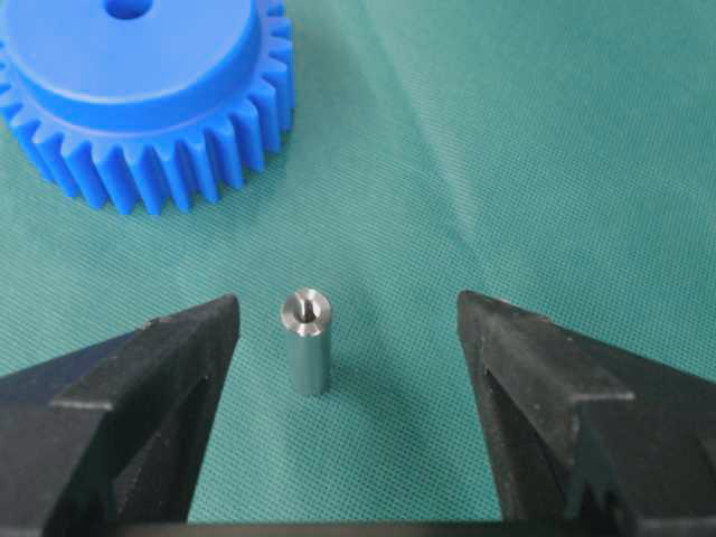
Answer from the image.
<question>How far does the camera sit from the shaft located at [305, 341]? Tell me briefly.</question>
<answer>The camera is 15.7 cm from the shaft located at [305, 341].</answer>
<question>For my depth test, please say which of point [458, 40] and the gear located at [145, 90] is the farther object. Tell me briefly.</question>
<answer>Point [458, 40] is further away.</answer>
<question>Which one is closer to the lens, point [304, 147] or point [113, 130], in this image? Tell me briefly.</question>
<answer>Point [113, 130] is closer.</answer>
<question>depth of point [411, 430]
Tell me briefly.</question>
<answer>18.8 cm.</answer>
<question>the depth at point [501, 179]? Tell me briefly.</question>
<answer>Roughly 22.4 cm from the viewpoint.</answer>
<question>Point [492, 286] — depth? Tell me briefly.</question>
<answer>Looks like 20.7 cm.</answer>
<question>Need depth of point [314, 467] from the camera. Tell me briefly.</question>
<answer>It's roughly 18.3 cm from the lens.</answer>
